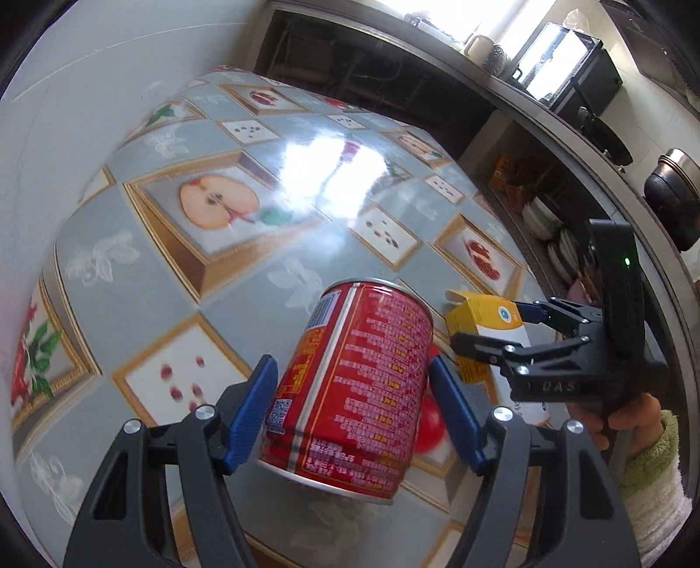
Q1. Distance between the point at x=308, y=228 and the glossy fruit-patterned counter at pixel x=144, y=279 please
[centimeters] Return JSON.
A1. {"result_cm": 13.1}

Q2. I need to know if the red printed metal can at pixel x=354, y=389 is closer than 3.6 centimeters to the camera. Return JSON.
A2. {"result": false}

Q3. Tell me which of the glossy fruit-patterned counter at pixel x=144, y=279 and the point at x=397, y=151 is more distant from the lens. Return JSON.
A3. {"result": "point at x=397, y=151"}

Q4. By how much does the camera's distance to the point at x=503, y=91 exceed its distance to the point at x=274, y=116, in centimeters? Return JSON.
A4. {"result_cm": 37.9}

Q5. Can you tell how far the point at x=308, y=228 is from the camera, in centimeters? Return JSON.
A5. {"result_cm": 21.1}

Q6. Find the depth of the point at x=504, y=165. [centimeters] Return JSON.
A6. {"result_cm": 88.4}

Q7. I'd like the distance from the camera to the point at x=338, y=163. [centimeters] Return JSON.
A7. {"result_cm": 29.2}

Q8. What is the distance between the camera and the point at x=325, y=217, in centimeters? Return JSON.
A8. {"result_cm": 22.7}

